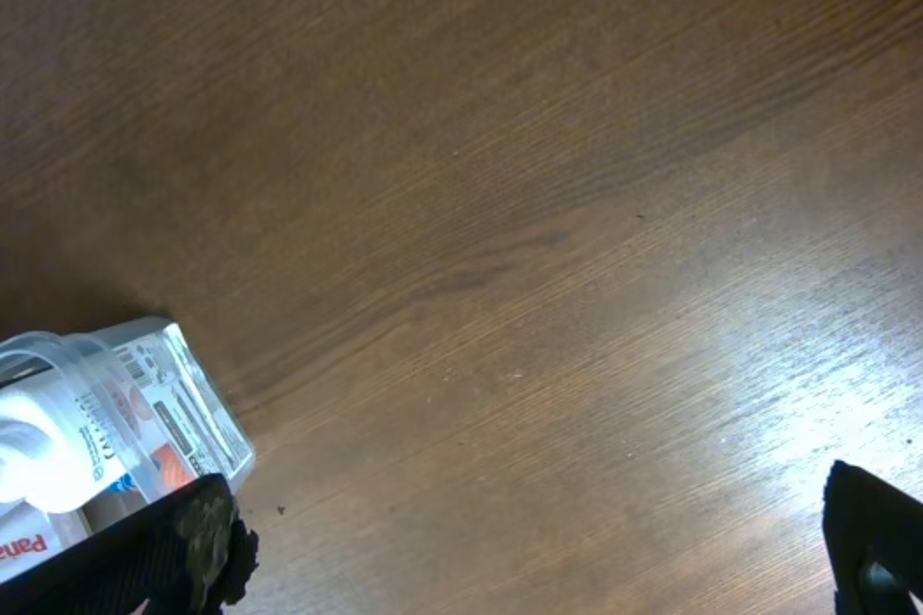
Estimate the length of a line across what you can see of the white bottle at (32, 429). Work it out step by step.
True span ≈ 6.0 cm
Edges: (28, 377), (38, 508)
Apparent span = √((38 - 28)² + (508 - 377)²) = 131 px
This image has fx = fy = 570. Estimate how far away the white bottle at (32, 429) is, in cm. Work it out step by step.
Distance from the camera = focal length · true span / apparent span = 570 · 6.0 / 131 = 26.1 cm
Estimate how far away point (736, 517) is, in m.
0.363
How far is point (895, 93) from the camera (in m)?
0.315
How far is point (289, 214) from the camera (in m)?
0.327
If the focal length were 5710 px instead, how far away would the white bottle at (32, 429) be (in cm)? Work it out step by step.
Distance from the camera = focal length · true span / apparent span = 5710 · 6.0 / 131 = 261.5 cm
